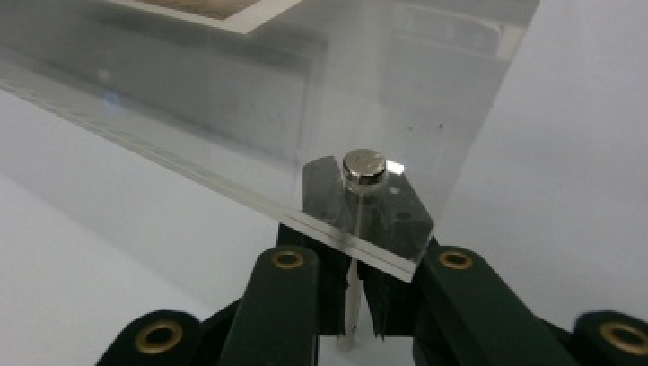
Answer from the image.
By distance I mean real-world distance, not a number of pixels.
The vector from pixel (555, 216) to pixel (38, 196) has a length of 20.1 centimeters.
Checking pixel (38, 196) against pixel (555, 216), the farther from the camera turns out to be pixel (38, 196).
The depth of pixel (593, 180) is 14.0 centimeters.
